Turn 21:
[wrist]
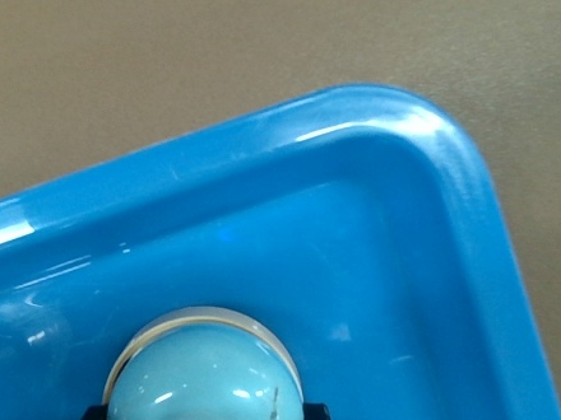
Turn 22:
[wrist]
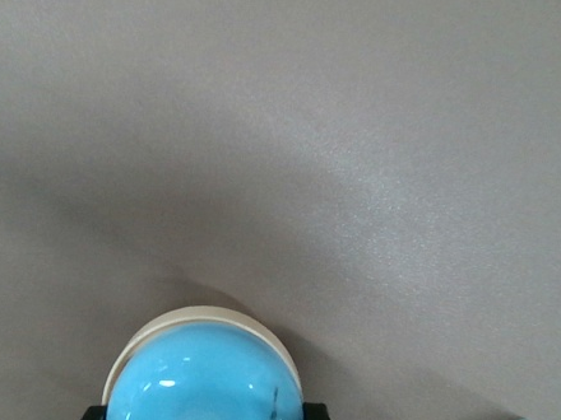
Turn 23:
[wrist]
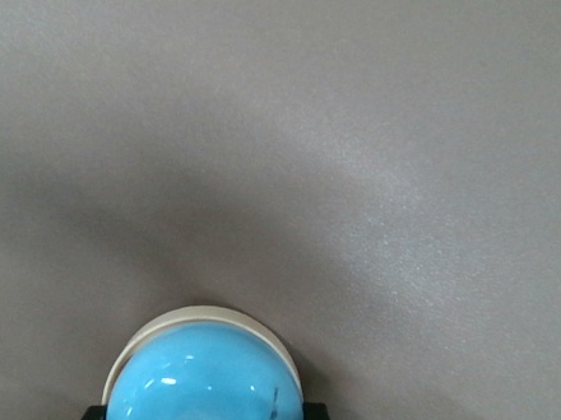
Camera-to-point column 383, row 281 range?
16.3 cm

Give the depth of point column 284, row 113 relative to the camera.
16.2 cm

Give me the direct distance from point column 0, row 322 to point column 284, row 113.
12.0 cm

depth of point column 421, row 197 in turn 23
16.3 cm

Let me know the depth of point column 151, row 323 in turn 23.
15.3 cm

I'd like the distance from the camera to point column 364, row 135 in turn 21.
13.6 cm

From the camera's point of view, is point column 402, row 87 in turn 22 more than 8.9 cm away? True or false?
true

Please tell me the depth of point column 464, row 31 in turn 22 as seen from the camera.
18.1 cm

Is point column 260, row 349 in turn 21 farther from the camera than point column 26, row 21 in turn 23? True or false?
false

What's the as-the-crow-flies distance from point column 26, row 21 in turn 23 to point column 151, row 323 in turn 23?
10.9 cm

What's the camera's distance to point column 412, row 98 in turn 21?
13.7 cm

